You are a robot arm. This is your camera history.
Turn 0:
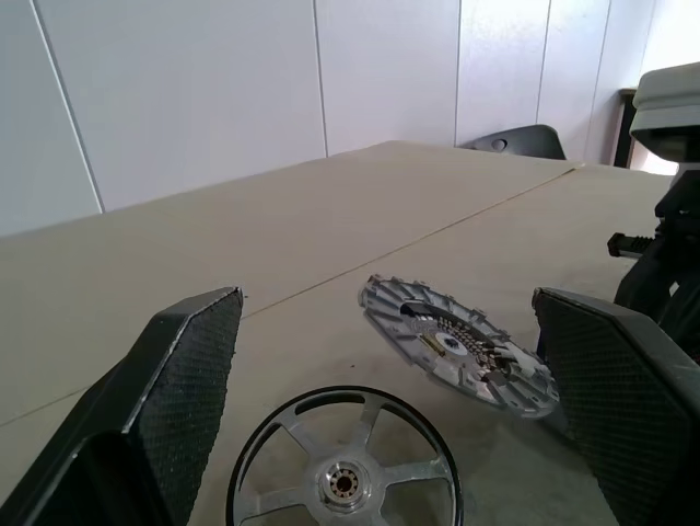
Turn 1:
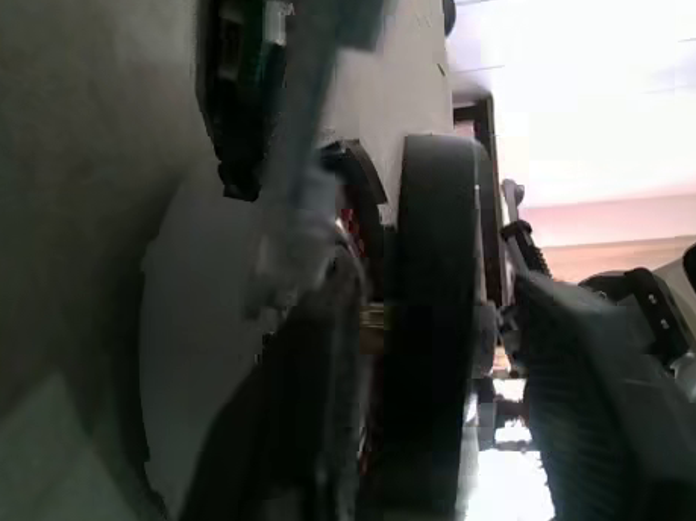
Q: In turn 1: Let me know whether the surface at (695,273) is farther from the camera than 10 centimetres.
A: Yes.
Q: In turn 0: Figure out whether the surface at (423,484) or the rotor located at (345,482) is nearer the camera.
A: The rotor located at (345,482).
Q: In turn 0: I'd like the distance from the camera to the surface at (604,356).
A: 7.5 centimetres.
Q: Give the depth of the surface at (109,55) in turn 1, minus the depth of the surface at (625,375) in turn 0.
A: 3.0 centimetres.
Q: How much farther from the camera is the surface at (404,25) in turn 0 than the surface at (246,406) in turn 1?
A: 76.6 centimetres.
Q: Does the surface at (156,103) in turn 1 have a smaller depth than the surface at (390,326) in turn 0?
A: Yes.
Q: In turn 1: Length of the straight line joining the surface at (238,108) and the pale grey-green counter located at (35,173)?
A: 3.1 centimetres.
